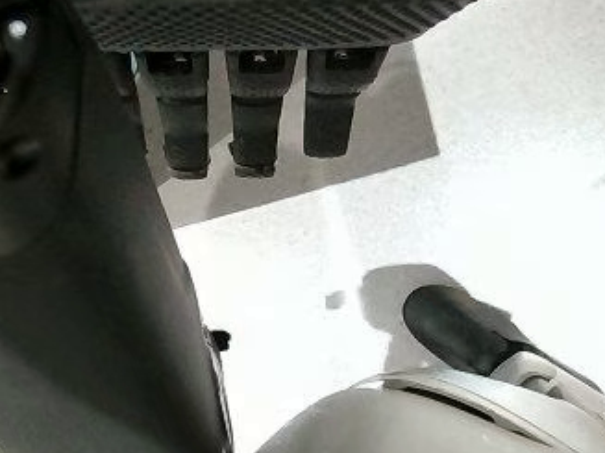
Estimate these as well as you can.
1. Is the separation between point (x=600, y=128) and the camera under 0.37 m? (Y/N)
N
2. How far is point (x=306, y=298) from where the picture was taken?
roughly 0.679 m
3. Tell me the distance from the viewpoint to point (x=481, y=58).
roughly 0.685 m
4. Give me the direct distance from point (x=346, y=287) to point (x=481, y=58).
roughly 0.296 m
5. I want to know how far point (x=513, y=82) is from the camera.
roughly 0.671 m
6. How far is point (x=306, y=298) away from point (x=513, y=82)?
roughly 0.328 m
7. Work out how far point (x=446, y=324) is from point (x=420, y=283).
roughly 0.068 m
